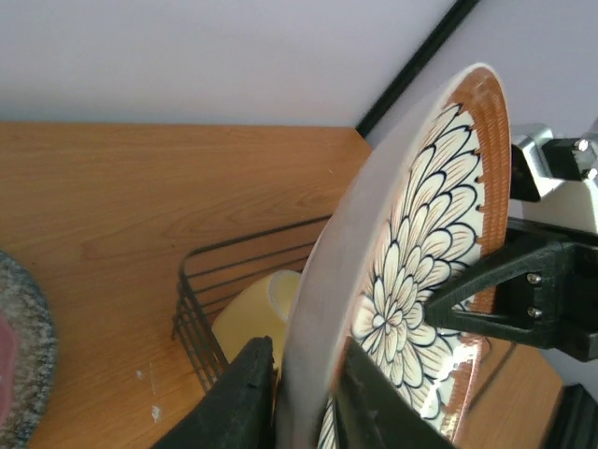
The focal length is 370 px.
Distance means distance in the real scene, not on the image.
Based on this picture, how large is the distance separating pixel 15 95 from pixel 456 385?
0.534 m

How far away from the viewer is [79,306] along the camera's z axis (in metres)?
0.349

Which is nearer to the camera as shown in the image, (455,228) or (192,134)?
(455,228)

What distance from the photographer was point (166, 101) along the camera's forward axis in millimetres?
548

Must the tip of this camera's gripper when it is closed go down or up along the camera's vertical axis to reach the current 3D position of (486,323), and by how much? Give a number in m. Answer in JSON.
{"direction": "down", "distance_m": 0.022}

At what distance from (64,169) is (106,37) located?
163 millimetres

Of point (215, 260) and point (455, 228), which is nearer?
point (455, 228)

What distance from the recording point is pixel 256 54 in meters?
0.570

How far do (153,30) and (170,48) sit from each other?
0.112ft

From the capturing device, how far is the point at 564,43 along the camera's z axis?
65.2 centimetres

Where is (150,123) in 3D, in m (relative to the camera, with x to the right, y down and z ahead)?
(-0.224, -0.159, 0.563)

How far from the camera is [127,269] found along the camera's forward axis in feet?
1.298

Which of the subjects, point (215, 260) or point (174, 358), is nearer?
point (174, 358)

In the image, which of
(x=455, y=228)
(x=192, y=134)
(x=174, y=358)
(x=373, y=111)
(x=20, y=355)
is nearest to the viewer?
(x=455, y=228)

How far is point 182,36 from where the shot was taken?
1.560 ft

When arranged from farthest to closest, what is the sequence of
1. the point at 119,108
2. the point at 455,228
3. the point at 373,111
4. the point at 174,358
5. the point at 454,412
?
the point at 373,111 → the point at 119,108 → the point at 174,358 → the point at 454,412 → the point at 455,228

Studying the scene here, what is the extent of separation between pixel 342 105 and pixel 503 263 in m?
0.686

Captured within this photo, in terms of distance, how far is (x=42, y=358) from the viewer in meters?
0.292

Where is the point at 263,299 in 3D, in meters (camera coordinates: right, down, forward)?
(-0.027, 0.063, 0.310)

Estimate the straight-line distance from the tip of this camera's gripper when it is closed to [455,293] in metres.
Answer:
0.143

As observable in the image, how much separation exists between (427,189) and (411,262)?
1.53 inches

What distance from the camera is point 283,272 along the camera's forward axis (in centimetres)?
33.6

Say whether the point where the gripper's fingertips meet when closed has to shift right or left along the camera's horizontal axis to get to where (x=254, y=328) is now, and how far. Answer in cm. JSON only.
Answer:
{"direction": "left", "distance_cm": 3.7}

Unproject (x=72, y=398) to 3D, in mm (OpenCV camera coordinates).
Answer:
(-187, 144, 303)

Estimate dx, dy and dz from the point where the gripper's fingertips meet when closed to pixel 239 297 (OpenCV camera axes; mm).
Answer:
(-54, 32, 245)

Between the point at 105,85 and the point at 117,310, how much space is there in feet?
0.974

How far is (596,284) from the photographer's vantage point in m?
0.201
